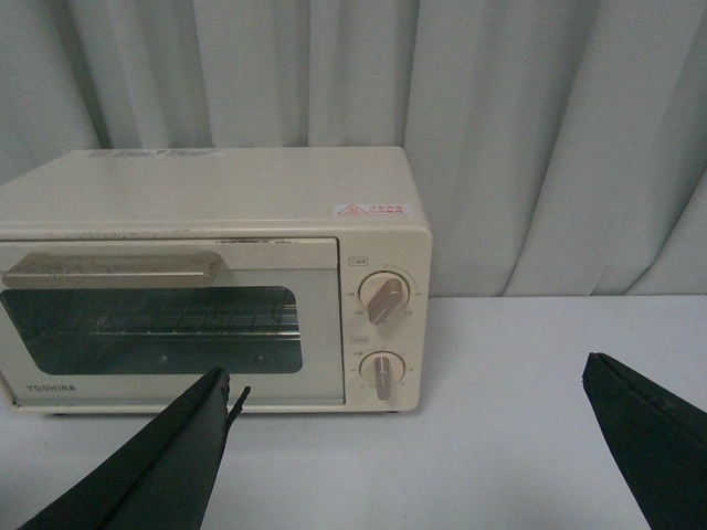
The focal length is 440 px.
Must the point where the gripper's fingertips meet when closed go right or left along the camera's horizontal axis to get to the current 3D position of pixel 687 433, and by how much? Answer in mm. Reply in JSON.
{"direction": "right", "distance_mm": 48}

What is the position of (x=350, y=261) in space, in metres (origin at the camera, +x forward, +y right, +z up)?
(0.302, -0.002, 0.006)

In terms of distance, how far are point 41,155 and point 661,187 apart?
0.674 metres

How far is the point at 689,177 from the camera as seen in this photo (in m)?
0.480

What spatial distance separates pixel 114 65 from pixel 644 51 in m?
0.501

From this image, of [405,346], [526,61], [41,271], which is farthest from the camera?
[526,61]

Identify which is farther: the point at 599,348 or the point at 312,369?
the point at 599,348

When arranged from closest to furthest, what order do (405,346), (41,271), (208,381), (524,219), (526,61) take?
(208,381), (41,271), (405,346), (526,61), (524,219)

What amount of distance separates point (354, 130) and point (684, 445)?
1.393 feet

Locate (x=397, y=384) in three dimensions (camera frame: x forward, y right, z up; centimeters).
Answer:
(36.6, 3.6, -9.5)

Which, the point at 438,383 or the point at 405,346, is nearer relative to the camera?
the point at 405,346

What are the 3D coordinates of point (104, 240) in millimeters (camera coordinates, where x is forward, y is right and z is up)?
(293, -168, 20)

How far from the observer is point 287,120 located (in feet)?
1.478

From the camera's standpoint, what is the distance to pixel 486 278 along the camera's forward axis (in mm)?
564

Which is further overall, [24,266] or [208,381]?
[24,266]

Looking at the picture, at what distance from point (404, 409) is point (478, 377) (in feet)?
0.368

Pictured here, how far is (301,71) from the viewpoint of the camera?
42.7 cm

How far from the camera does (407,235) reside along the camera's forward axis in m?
0.292

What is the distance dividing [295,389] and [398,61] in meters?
0.321

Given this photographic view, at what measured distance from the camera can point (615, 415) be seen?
0.090m

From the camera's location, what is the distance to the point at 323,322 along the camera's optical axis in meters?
0.331

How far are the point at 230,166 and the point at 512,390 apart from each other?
13.83 inches

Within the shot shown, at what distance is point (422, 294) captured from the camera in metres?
0.314

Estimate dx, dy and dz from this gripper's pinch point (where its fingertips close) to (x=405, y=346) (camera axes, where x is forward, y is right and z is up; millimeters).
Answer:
(240, 32, -36)

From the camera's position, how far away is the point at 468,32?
39.4 cm

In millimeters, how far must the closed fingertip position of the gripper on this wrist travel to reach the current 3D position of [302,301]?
224

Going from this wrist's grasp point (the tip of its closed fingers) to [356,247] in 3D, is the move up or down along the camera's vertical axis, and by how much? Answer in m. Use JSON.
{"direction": "up", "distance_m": 0.038}
